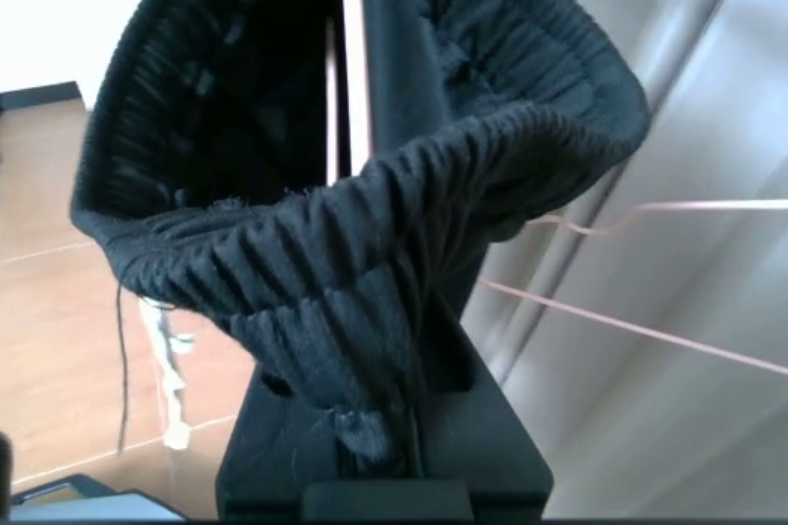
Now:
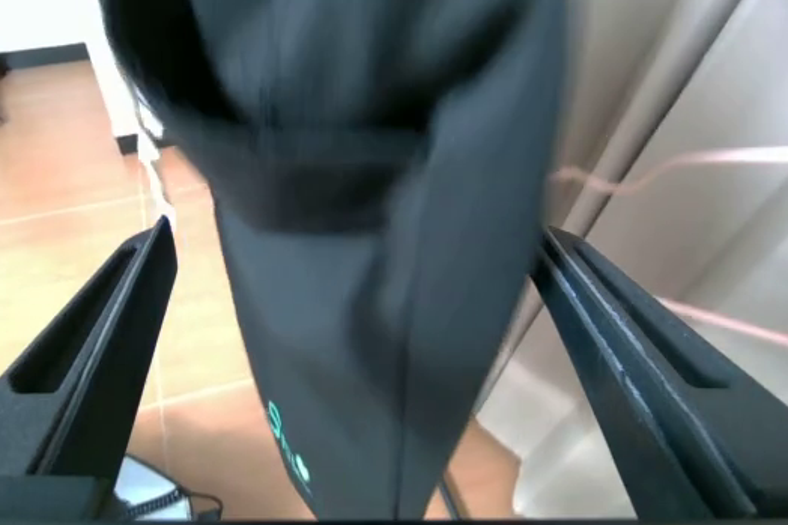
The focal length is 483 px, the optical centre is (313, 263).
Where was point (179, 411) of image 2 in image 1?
[185, 445]
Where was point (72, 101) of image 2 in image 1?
[65, 140]
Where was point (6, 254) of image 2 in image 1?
[5, 295]
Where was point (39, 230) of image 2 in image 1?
[38, 269]
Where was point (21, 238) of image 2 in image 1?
[20, 278]
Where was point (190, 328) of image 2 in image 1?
[191, 361]
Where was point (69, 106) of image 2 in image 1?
[63, 144]
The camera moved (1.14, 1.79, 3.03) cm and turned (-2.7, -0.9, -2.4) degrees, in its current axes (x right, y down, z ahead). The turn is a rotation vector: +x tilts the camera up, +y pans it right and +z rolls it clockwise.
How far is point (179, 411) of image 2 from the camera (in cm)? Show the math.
Same point in image 1: (185, 445)
Lens distortion: small
With the camera's turn undone = (185, 445) rotated by (2.7, 0.9, 2.4) degrees = (188, 414)
Shift in x = 188 - 179 = 9 px, too small to triangulate
Depth ≈ 121.0 cm
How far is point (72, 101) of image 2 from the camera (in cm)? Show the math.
Same point in image 1: (65, 140)
Lens distortion: small
With the camera's turn undone = (65, 140) rotated by (2.7, 0.9, 2.4) degrees = (77, 106)
Shift in x = 77 - 72 = 5 px, too small to triangulate
Depth ≈ 221.6 cm
